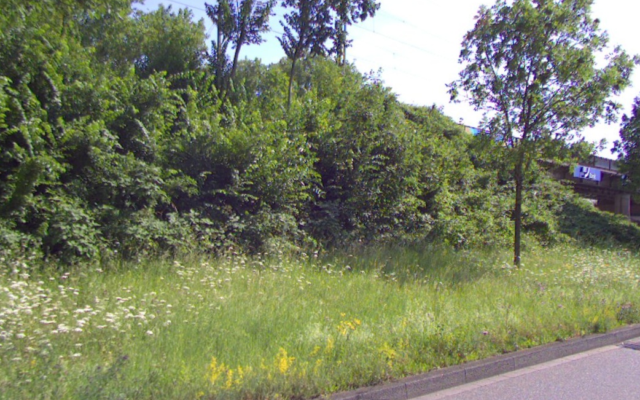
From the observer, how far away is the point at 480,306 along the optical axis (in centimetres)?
942

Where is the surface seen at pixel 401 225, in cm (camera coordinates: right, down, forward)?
(230, 71, 1775)

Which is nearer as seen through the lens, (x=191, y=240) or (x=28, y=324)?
(x=28, y=324)

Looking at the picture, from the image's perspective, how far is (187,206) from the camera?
1217 cm

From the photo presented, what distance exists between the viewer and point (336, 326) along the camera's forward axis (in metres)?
7.25

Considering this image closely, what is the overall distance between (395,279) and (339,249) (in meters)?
2.86

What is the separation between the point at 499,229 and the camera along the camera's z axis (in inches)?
805

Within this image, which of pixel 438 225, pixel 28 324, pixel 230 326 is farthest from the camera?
pixel 438 225

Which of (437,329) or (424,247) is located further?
(424,247)

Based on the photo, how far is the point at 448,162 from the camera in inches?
796

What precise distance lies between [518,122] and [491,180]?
694 cm

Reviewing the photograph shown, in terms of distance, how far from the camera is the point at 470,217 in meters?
20.9

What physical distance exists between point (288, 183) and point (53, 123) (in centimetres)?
495

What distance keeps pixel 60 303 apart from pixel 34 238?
239 centimetres

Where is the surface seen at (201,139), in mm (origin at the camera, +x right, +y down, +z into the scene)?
(-2367, -1150, 11975)

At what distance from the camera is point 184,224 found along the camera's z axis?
441 inches

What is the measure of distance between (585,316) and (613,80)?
24.6 ft

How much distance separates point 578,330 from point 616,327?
111cm

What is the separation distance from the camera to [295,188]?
14.5m

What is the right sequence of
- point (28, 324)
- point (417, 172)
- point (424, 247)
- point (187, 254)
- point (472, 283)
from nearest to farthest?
1. point (28, 324)
2. point (187, 254)
3. point (472, 283)
4. point (424, 247)
5. point (417, 172)

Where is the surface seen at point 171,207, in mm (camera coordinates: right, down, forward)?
(-2904, 147, 11658)

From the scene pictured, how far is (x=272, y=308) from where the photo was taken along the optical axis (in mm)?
7087
